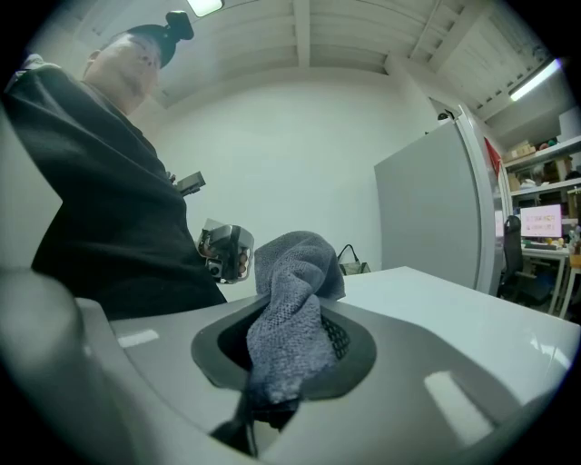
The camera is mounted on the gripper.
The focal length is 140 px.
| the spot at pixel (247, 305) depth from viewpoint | 8.4 centimetres |
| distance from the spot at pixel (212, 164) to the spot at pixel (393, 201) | 120.4 centimetres |
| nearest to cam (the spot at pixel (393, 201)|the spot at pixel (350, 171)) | the spot at pixel (393, 201) |
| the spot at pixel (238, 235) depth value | 20.3 centimetres |
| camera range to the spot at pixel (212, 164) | 90.0 centimetres |
